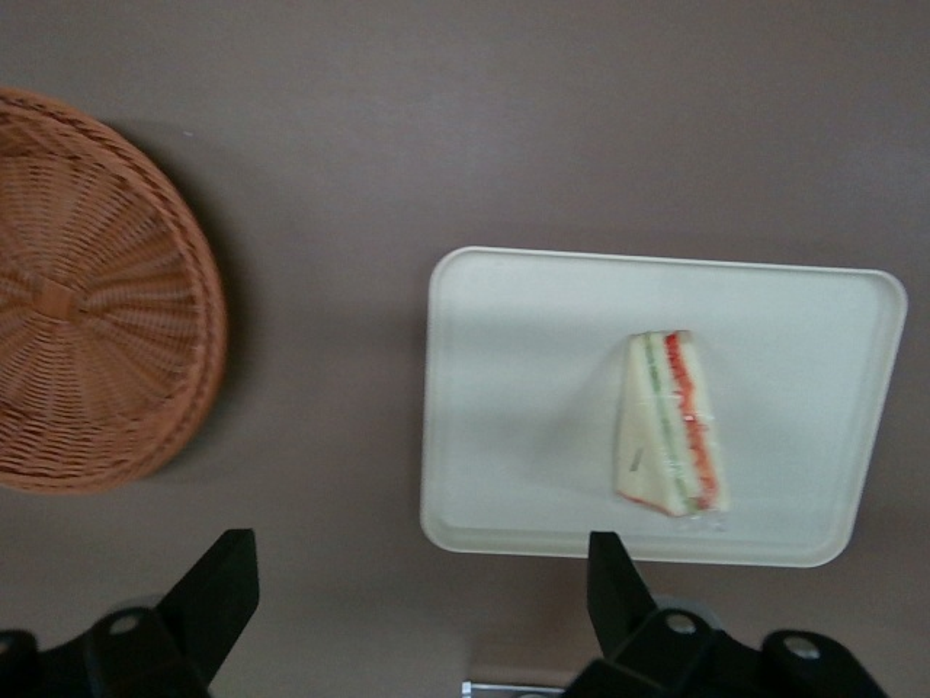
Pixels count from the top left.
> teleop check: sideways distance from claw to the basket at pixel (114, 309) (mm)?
left 267
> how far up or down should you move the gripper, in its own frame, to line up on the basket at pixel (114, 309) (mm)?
up 43
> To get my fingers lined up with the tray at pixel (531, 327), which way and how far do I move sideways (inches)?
right 2.5
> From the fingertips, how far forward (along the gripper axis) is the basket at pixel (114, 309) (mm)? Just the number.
292
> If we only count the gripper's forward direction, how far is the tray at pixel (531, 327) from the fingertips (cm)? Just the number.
30.2
